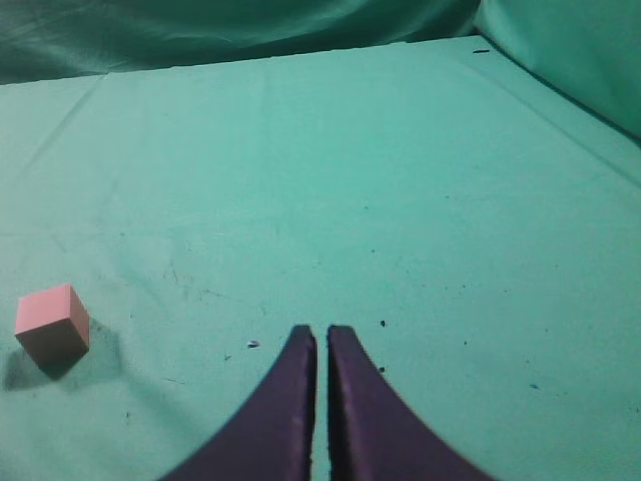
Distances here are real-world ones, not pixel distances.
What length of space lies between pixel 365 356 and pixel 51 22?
0.71m

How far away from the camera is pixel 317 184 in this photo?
1.371 feet

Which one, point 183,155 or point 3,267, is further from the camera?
point 183,155

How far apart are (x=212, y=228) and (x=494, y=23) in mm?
446

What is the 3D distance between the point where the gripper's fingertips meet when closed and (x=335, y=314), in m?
0.18

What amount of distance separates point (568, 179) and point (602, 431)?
212mm

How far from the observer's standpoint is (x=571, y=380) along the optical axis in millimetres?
253

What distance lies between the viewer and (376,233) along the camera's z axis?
359 millimetres

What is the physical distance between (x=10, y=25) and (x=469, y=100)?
0.59 m

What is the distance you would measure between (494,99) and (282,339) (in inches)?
13.86

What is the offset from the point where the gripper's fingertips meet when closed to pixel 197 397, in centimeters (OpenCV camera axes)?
(-6.6, 6.9, 14.5)

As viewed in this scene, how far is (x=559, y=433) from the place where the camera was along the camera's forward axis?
0.23 m

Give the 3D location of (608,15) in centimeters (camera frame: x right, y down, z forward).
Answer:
(24.4, -17.7, 42.3)

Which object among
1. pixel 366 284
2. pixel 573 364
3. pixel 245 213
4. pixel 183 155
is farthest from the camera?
pixel 183 155

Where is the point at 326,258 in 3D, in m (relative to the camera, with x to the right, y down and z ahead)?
(0.002, 0.025, 0.344)

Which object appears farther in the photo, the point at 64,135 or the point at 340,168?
the point at 64,135

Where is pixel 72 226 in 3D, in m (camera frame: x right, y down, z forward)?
(-0.206, 0.004, 0.407)

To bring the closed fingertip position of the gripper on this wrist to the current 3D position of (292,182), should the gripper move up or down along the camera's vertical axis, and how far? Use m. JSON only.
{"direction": "up", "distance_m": 0.060}

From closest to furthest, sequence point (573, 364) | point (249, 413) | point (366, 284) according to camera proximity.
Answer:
point (249, 413)
point (573, 364)
point (366, 284)

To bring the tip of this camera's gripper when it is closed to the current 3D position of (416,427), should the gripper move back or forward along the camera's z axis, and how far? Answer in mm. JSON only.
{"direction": "back", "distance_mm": 46}

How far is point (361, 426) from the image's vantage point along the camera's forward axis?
0.07 meters

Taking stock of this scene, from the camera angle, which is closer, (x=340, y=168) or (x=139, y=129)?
(x=340, y=168)

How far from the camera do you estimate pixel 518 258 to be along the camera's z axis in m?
0.33

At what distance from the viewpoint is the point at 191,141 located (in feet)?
1.66

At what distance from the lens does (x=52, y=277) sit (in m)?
0.36

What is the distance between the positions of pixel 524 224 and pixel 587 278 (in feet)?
0.19

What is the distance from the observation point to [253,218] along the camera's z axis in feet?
1.28
